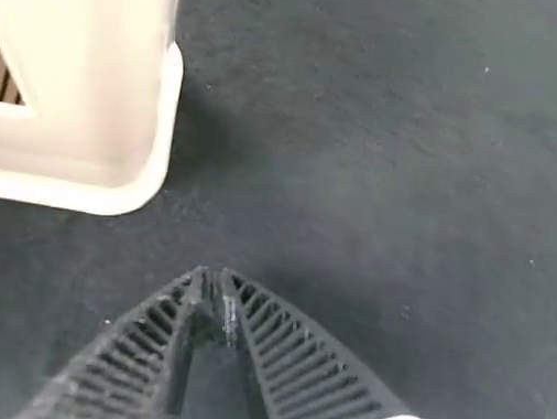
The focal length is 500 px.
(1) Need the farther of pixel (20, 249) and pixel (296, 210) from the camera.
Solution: Pixel (296, 210).
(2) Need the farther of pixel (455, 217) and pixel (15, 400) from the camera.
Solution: Pixel (455, 217).
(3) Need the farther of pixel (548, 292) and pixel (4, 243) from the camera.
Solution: Pixel (548, 292).
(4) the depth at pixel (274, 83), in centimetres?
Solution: 17.1 centimetres.
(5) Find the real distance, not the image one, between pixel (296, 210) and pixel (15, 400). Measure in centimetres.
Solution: 9.4 centimetres.
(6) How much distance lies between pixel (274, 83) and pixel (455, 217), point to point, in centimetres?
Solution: 7.6 centimetres.
